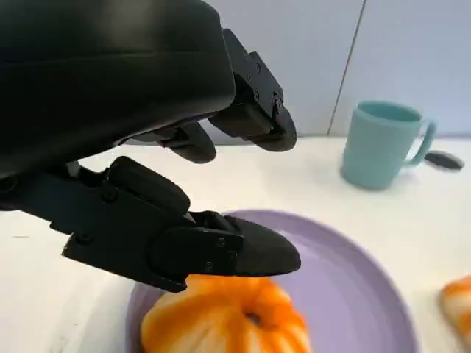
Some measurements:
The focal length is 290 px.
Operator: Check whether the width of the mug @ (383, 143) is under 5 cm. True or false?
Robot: False
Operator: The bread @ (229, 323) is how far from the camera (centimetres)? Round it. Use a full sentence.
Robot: The depth of the bread @ (229, 323) is 17 cm.
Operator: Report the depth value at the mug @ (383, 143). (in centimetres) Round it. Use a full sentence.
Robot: Measured from the camera, the mug @ (383, 143) is 32 cm away.
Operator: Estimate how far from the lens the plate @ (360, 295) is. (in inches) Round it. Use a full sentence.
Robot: From the viewpoint of this photo, the plate @ (360, 295) is 9 in away.
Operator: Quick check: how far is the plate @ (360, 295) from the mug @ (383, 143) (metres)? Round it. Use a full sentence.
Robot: In the real scene, the plate @ (360, 295) and the mug @ (383, 143) are separated by 0.17 m, point to point.
